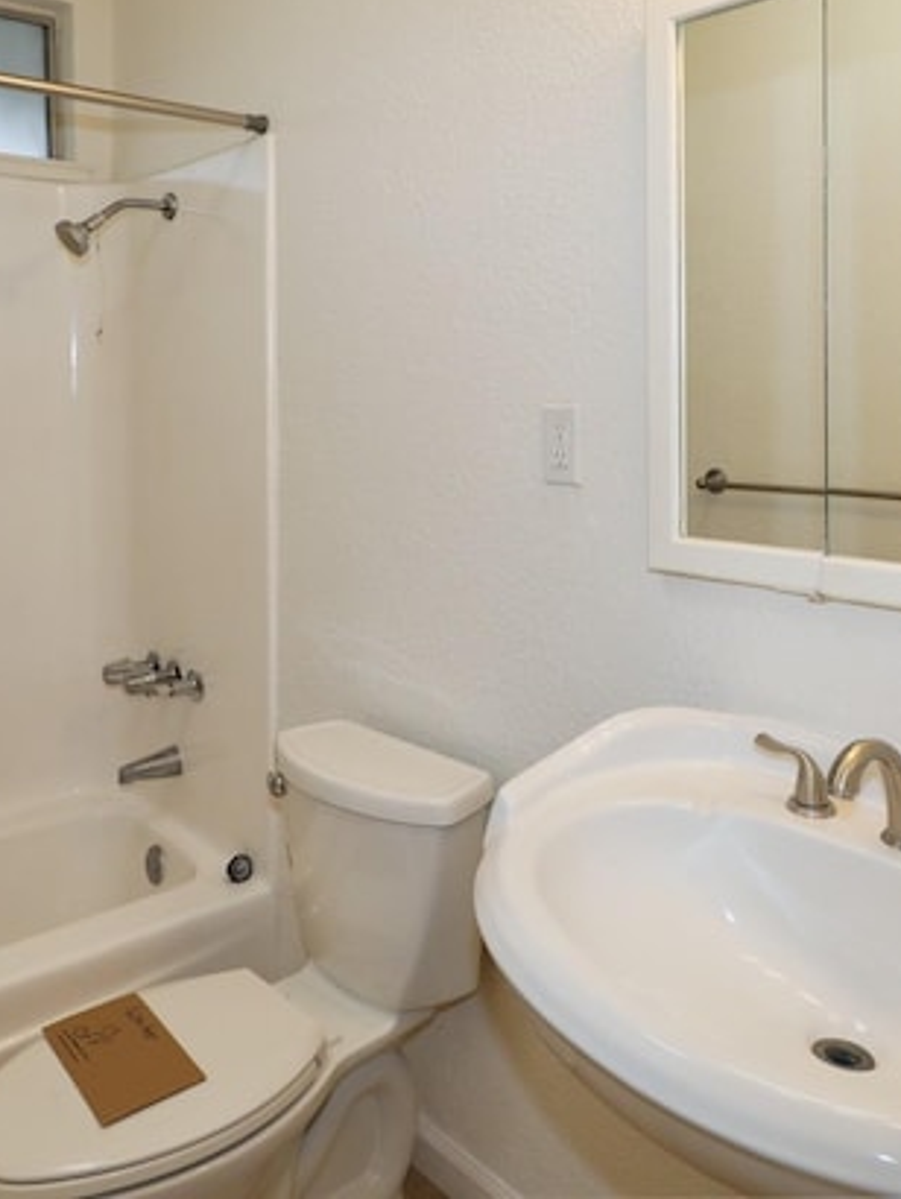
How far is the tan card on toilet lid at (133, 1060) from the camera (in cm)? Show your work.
Endpoints: (93, 1006), (157, 1105)
True size ≈ 15.5 cm
Size in the image = √((157 − 93)² + (1105 − 1006)²) = 118 px
Focal length ≈ 1020 px
Depth = focal length × true size ÷ size in the image = 1020 × 15.5 ÷ 118 = 134.0 cm
